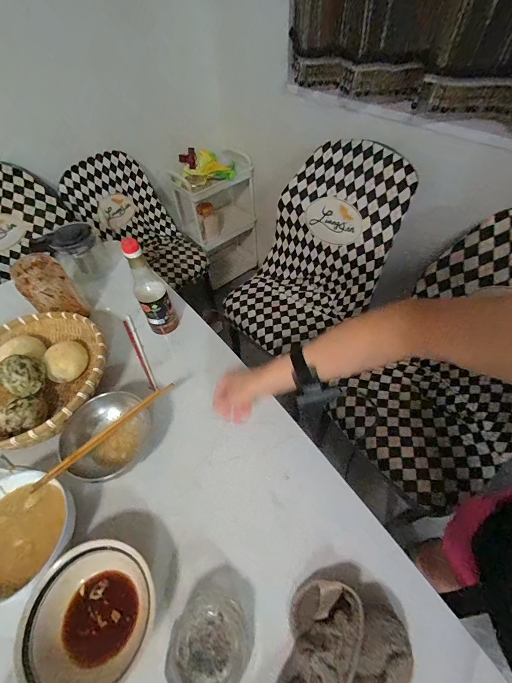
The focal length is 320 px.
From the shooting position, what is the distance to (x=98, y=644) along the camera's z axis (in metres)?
0.428

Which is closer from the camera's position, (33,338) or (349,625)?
(349,625)

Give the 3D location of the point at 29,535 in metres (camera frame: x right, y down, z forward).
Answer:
(-0.352, 0.301, 0.498)

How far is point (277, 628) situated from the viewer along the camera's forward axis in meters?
0.435

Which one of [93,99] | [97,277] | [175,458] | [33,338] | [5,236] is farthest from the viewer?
[93,99]

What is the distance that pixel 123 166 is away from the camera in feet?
4.311

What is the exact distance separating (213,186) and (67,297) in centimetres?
104.4

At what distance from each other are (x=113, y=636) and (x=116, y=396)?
0.342 m

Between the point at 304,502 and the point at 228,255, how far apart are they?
1673 mm

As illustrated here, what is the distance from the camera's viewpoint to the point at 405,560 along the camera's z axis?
1.591ft

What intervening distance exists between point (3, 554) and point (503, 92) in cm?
137.0

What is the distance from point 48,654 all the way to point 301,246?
113.6 centimetres

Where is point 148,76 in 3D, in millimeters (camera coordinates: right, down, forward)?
(-423, -1039, 1249)

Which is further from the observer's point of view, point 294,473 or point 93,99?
point 93,99

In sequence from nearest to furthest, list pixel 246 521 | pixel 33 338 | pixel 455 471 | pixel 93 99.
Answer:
1. pixel 246 521
2. pixel 33 338
3. pixel 455 471
4. pixel 93 99

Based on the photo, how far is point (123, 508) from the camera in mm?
532

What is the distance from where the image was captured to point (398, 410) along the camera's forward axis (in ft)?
2.995

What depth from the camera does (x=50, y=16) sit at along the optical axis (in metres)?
1.055

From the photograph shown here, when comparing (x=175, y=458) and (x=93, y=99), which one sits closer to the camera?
(x=175, y=458)

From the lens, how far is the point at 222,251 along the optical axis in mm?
1965

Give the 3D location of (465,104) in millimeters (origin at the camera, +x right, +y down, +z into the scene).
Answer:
(532, -603, 814)

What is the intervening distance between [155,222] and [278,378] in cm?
126.8

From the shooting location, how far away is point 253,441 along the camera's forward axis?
0.599m
